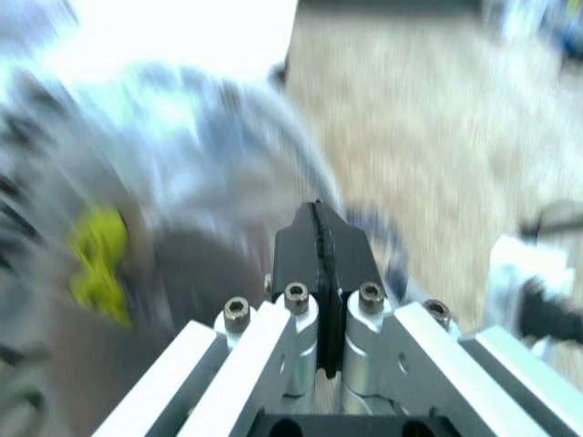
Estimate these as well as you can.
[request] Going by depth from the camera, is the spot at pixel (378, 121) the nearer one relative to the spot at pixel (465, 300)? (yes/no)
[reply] no
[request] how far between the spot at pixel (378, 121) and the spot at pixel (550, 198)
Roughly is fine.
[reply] 48 cm
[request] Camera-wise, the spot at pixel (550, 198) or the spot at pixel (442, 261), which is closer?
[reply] the spot at pixel (442, 261)
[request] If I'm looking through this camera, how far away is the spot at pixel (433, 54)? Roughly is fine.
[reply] 92 cm
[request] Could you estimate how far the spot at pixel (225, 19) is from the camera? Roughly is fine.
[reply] 47 cm
